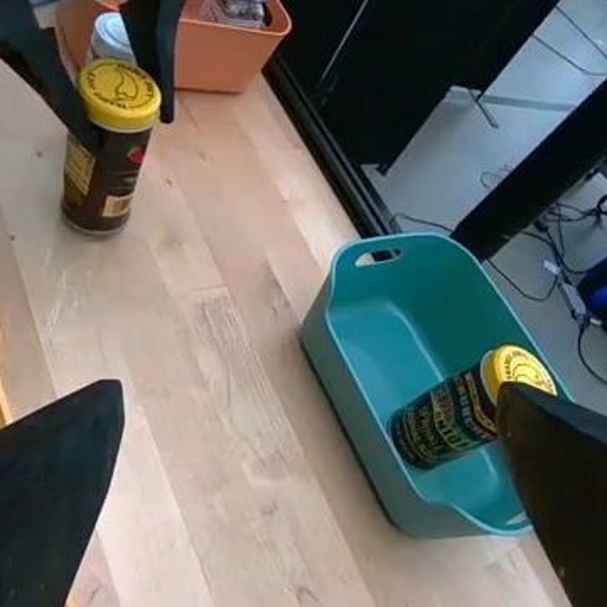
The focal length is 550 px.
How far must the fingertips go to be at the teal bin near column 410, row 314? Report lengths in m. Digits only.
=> 0.371
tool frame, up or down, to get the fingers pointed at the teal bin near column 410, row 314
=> down
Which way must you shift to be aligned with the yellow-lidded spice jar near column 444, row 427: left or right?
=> right
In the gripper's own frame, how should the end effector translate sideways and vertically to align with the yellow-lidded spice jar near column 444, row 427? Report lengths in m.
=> right: 0.109, down: 0.141
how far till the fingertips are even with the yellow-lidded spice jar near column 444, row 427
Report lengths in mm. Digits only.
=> 206
